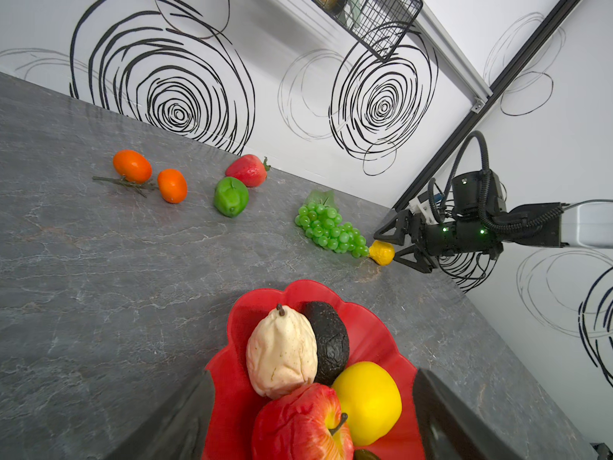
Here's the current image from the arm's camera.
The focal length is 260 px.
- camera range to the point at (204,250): 33.9 cm
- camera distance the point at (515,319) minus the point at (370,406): 42.5 cm
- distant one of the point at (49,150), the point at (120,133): the point at (120,133)
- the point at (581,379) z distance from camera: 54.0 cm
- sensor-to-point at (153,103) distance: 51.6 cm
